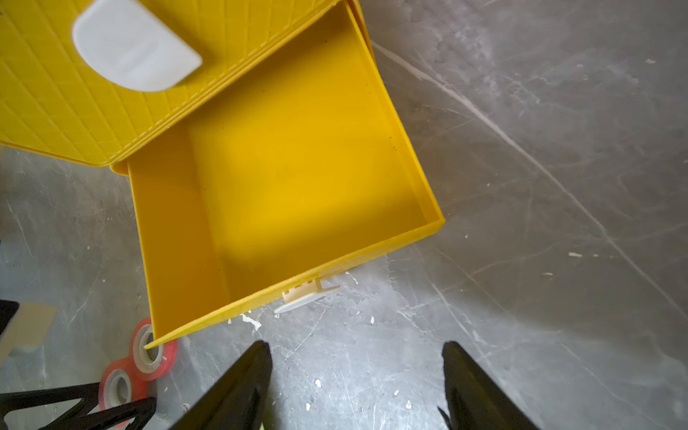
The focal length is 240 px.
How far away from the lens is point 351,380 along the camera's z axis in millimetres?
167

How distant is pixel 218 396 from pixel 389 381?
125mm

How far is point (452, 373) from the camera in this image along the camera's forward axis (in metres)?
0.09

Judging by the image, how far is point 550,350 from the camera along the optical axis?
0.449 ft

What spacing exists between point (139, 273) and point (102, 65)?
8.30 inches

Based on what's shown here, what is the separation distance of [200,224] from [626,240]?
0.964 ft

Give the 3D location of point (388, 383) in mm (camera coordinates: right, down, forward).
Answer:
(25, 104, 160)

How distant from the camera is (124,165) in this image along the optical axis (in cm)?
17.9

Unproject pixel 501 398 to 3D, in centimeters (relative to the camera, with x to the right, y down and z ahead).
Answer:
(4.1, 4.7, 6.6)

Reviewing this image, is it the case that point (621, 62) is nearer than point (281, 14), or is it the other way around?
point (281, 14)

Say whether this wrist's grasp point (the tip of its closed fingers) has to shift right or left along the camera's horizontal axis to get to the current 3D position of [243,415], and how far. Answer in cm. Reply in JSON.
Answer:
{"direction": "left", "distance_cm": 3.5}

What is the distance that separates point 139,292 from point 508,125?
13.58 inches

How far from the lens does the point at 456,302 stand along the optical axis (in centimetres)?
15.4

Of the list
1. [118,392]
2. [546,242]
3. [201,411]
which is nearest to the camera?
[201,411]

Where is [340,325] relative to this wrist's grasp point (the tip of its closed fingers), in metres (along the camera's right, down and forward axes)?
(-0.007, 0.023, 0.079)

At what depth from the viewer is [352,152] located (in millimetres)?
188

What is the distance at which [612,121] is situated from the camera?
5.59 inches

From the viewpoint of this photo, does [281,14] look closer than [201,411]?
No

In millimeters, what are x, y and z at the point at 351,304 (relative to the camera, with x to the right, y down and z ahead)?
(1, 60, 174)

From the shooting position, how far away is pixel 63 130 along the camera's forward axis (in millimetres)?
127

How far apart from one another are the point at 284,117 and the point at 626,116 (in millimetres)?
229

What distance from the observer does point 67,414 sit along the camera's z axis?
0.717 feet

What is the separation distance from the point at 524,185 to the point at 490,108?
0.173ft

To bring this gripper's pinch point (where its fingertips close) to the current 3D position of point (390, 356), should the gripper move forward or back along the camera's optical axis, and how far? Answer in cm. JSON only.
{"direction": "forward", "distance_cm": 6.7}

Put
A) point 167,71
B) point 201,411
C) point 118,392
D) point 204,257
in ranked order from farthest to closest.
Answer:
1. point 118,392
2. point 204,257
3. point 167,71
4. point 201,411

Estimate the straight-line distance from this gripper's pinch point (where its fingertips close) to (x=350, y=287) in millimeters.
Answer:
81
